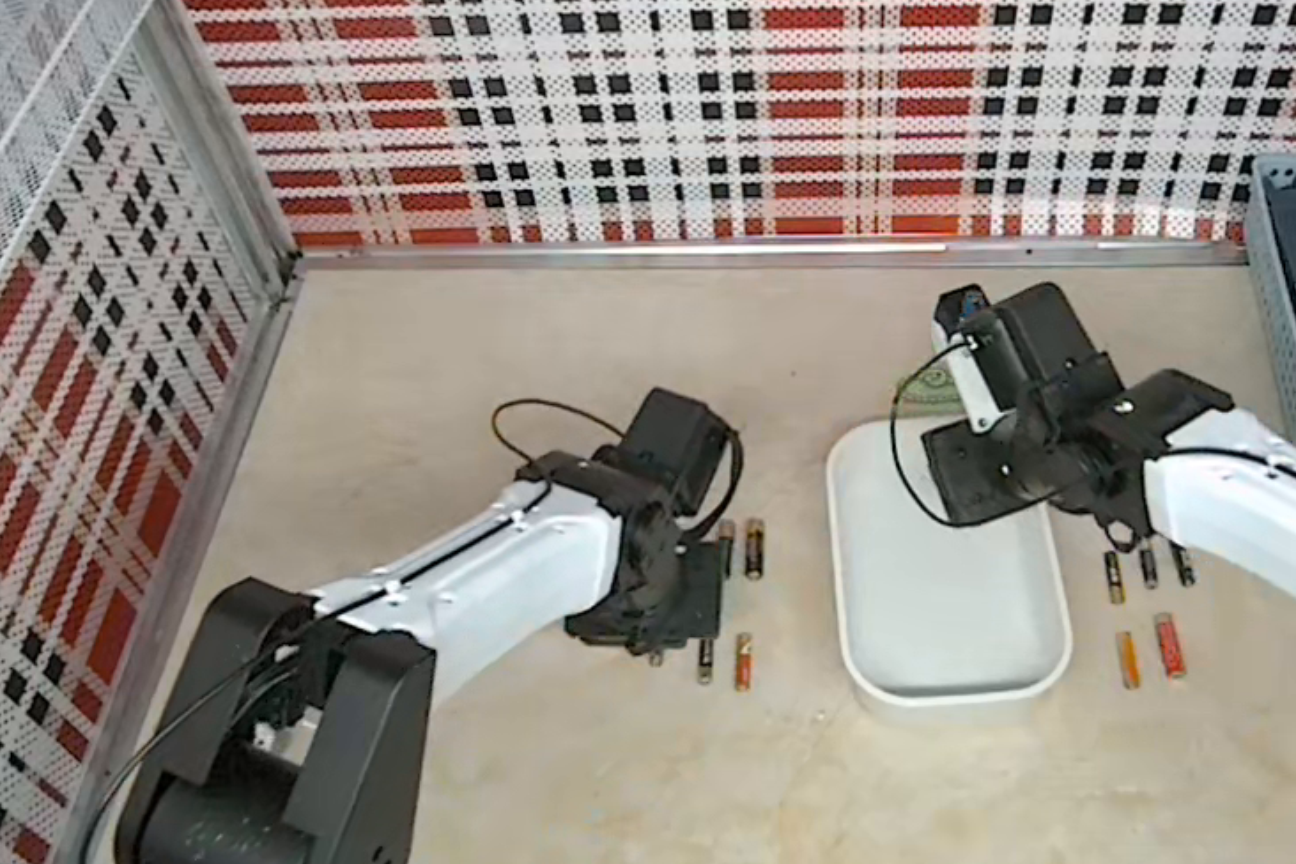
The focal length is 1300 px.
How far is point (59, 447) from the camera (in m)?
0.945
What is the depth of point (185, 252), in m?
1.136
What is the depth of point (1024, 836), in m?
0.886
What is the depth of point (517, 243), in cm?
128.5
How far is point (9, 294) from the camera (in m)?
0.885
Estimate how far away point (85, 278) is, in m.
0.984
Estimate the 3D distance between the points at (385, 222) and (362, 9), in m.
0.253
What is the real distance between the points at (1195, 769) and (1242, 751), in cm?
3.6
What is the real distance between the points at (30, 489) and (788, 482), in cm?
54.9
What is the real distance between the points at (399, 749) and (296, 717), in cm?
7.1
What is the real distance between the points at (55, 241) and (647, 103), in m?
0.481
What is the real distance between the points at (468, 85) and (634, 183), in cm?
17.9
